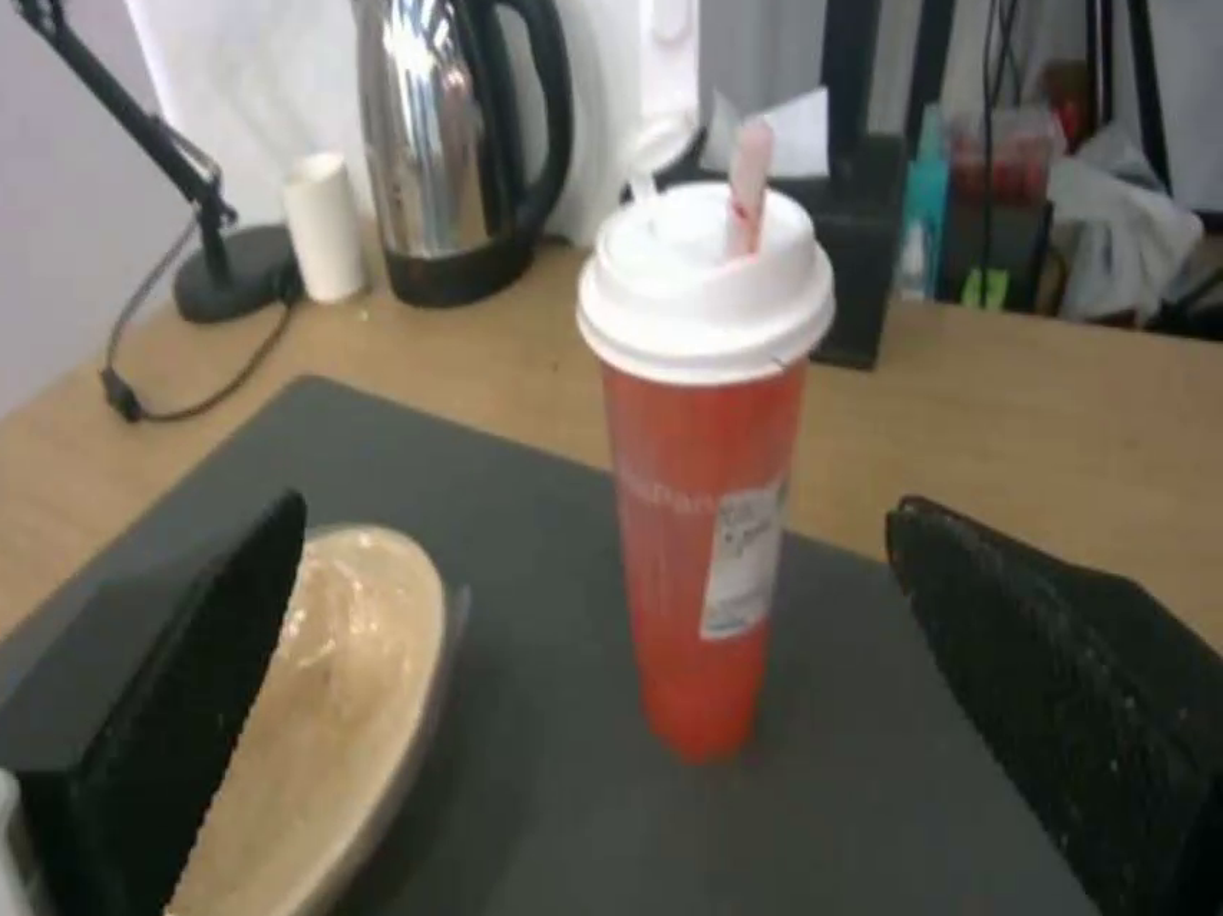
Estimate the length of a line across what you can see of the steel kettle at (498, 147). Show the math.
True size ≈ 18.5 cm
Endpoints: (367, 155), (571, 143)
Size in pixels = √((571 - 367)² + (155 - 143)²) = 204 px
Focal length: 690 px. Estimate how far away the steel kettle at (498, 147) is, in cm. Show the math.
Depth = focal length × true size / size in pixels = 690 × 18.5 / 204 = 62.6 cm
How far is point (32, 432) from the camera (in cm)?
62.4
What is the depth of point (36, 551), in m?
0.51
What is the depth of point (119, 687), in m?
0.08
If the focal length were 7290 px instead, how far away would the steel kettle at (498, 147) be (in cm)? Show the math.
Depth = focal length × true size / size in pixels = 7290 × 18.5 / 204 = 661.1 cm
